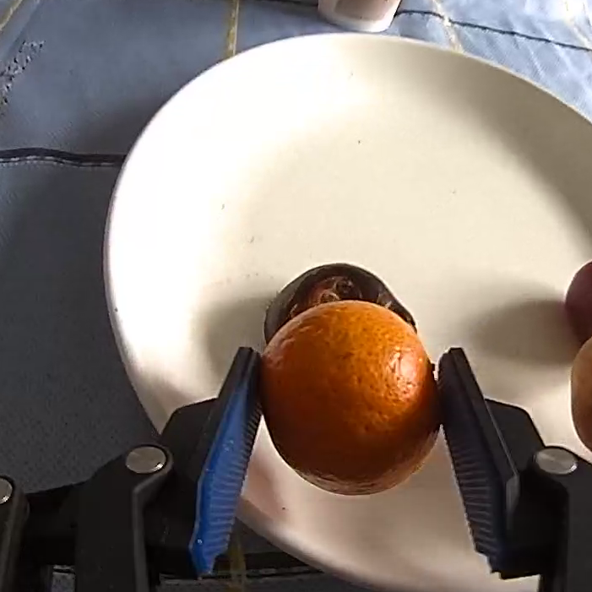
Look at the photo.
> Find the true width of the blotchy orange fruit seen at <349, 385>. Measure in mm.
38
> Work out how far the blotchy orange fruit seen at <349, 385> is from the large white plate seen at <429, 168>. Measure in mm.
165
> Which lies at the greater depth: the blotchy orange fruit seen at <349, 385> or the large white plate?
large white plate
